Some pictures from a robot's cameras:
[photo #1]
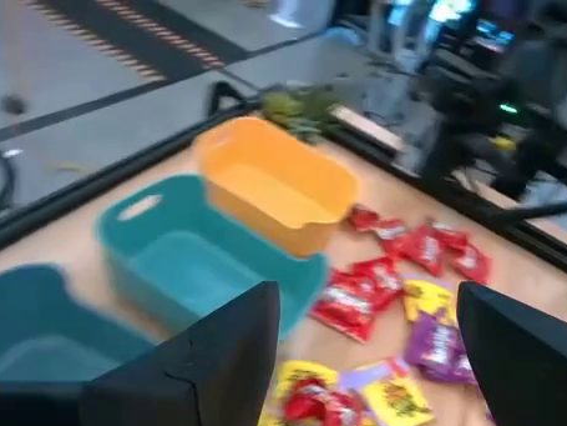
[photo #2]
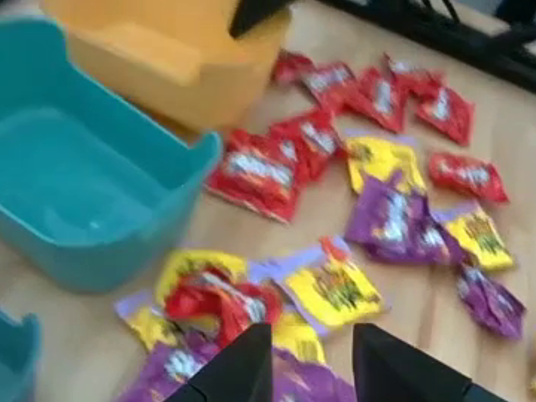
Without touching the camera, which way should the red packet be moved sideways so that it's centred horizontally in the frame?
Left.
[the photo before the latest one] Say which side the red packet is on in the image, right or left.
Right.
